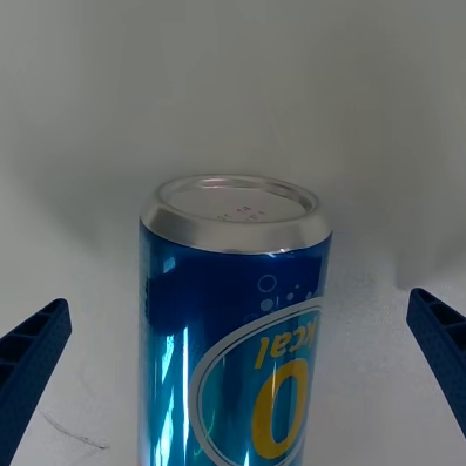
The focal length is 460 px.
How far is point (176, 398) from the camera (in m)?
0.12
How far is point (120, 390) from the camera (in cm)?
18.5
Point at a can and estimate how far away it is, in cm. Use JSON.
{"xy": [236, 362], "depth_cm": 11.1}
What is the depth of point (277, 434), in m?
0.12
